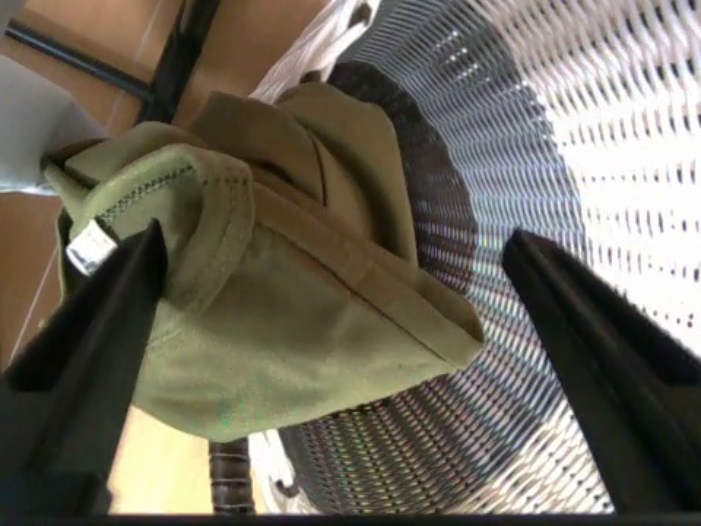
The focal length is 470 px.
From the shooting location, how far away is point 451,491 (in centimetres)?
49.6

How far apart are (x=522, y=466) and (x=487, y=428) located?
0.172 ft

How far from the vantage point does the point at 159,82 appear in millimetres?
534

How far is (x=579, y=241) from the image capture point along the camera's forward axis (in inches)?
17.13

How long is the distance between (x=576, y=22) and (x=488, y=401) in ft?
1.21

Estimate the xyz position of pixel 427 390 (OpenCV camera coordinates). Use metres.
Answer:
(0.092, 0.155, 0.584)

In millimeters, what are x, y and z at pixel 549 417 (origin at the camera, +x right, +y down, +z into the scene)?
(191, 149, 473)

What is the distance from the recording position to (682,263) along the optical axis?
366 millimetres

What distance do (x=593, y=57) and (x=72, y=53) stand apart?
0.50 m

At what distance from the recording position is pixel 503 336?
53.3 cm

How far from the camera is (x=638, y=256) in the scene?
0.39 metres

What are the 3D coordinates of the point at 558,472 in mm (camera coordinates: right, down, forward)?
(188, 191, 445)

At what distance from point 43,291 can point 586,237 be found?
57.1 centimetres

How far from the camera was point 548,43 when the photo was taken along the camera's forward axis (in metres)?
0.38

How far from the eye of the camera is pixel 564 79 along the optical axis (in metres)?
0.39

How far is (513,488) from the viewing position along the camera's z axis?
46.6cm
